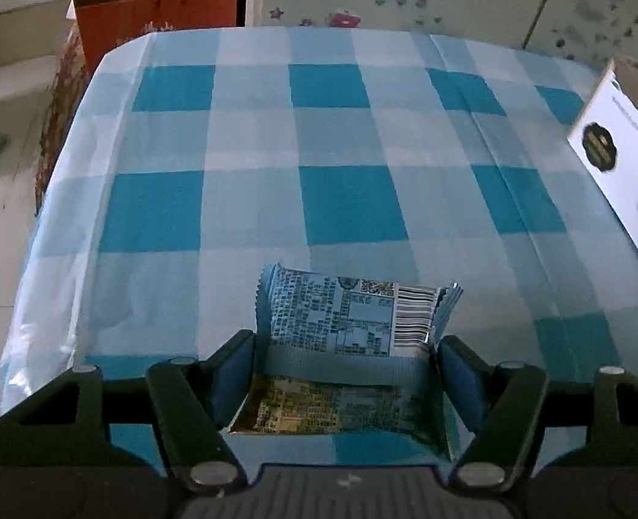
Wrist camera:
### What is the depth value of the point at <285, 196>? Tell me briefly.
9.7 in, roughly.

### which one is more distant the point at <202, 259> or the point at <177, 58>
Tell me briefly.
That's the point at <177, 58>.

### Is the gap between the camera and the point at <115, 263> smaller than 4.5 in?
no

